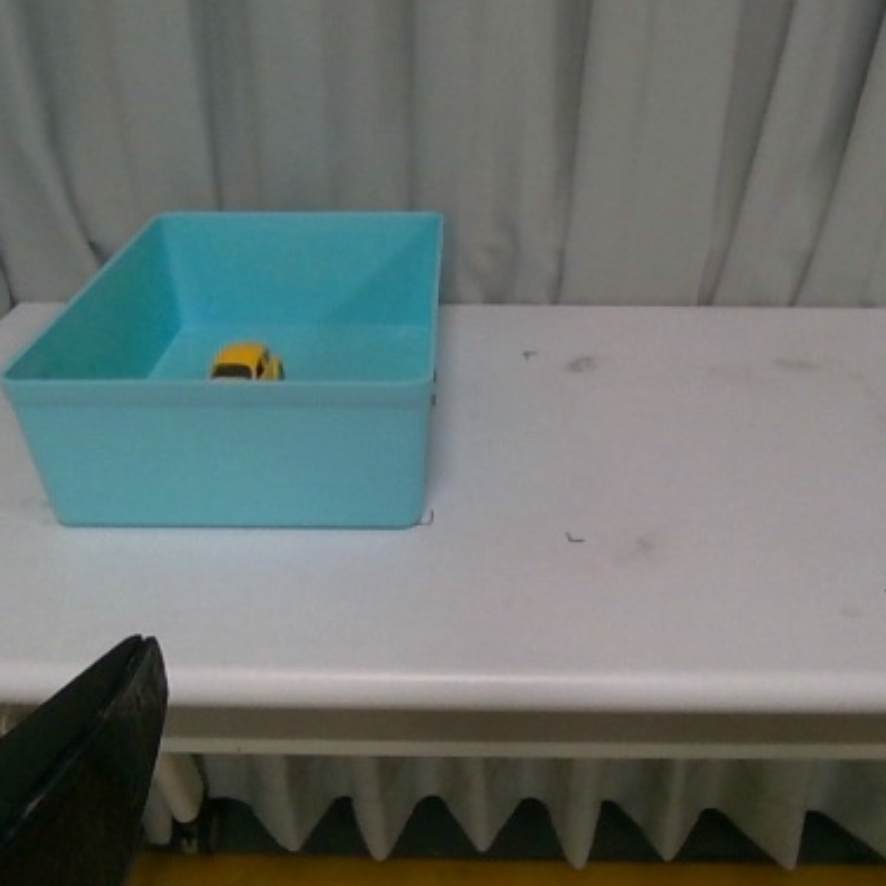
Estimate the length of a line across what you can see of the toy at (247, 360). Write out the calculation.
True span ~ 5.0 cm
Edges: (213, 360), (281, 360)
Span in pixels = 281 - 213 = 68 px
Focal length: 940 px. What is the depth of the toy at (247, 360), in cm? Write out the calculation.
Depth = focal length * true span / span in pixels = 940 * 5.0 / 68 = 69.1 cm
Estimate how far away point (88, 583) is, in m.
0.516
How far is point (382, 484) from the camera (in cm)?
53.2
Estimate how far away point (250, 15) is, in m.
0.672
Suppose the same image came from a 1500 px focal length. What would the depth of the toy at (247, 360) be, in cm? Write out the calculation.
Depth = focal length * true span / span in pixels = 1500 * 5.0 / 68 = 110.3 cm
